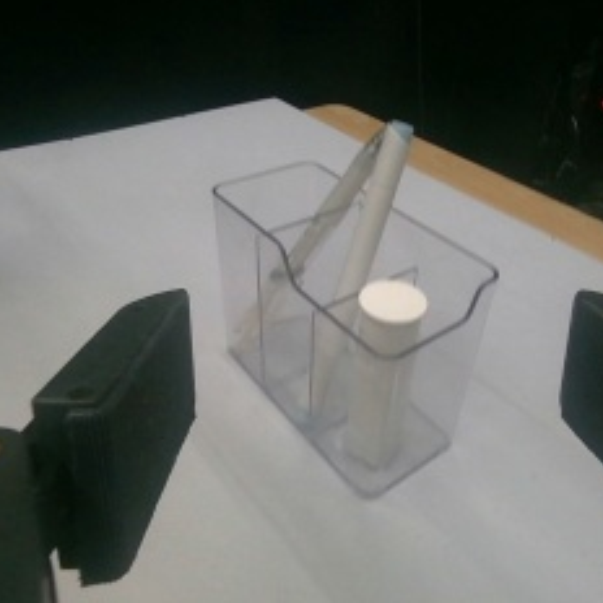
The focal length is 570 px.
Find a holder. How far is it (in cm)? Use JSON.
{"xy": [365, 383], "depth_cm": 21.3}
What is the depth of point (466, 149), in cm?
177.6
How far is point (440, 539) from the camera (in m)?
0.238
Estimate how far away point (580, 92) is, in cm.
182.4
